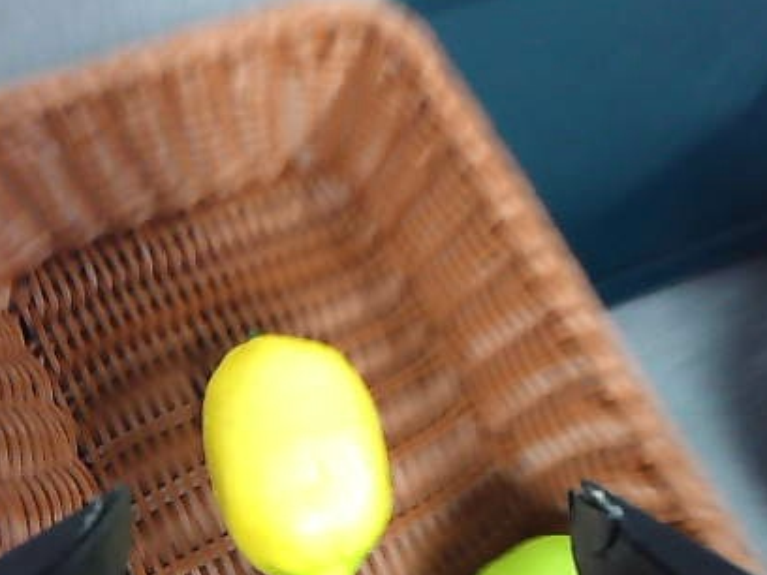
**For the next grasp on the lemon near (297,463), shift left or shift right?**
left

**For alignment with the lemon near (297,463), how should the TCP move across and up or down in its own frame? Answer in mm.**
16 mm to the left, 44 mm down

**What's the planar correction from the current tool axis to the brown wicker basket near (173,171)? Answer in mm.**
65 mm to the left, 21 mm up

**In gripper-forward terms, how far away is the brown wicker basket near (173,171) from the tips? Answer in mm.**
195 mm

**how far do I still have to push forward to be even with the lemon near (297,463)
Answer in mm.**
97 mm

